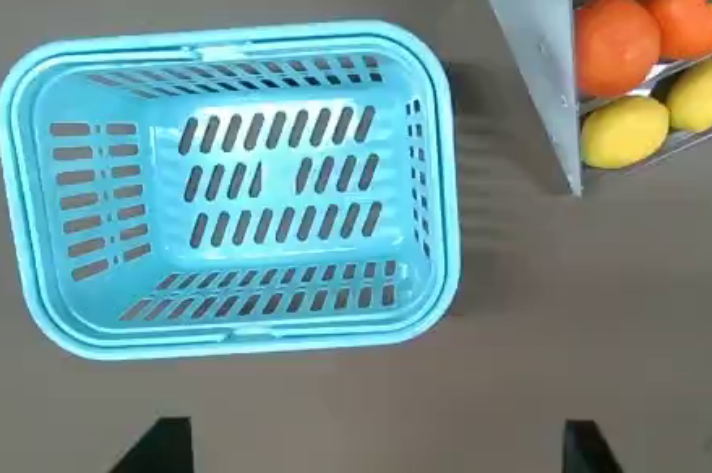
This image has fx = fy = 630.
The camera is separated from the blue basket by 24.7 inches.
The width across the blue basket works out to 12.6 inches.
